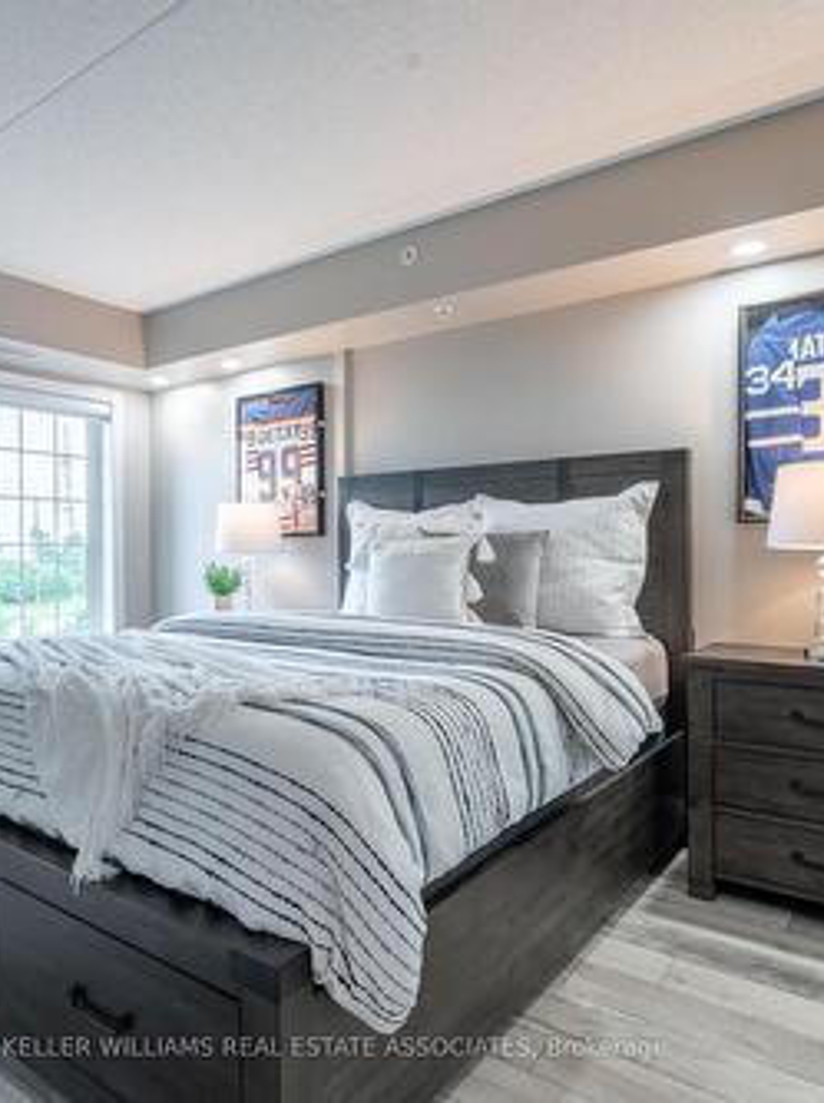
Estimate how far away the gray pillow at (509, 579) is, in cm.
283.8
